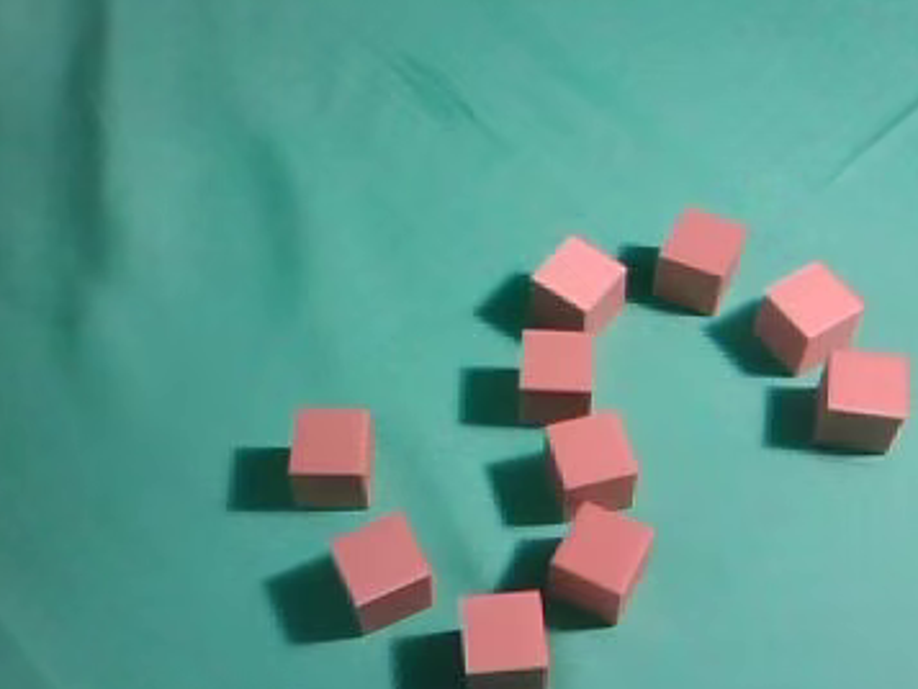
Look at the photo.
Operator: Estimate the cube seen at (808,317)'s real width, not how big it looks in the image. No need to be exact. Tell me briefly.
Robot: About 41 mm across.
